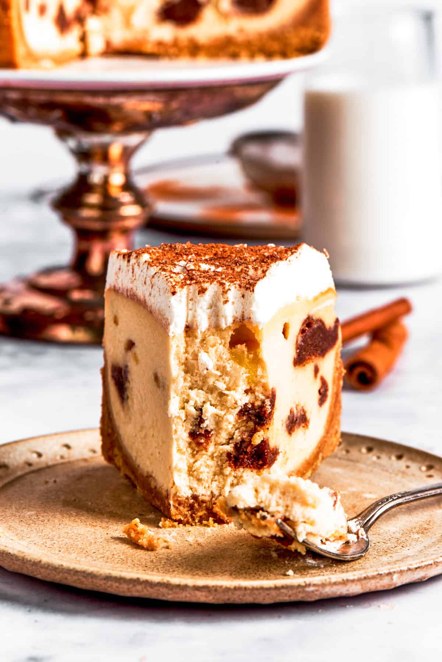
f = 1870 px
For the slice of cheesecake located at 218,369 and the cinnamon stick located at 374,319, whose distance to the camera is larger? cinnamon stick
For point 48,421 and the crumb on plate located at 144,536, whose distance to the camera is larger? point 48,421
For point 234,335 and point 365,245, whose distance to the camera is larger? point 365,245
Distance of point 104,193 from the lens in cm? 87.5
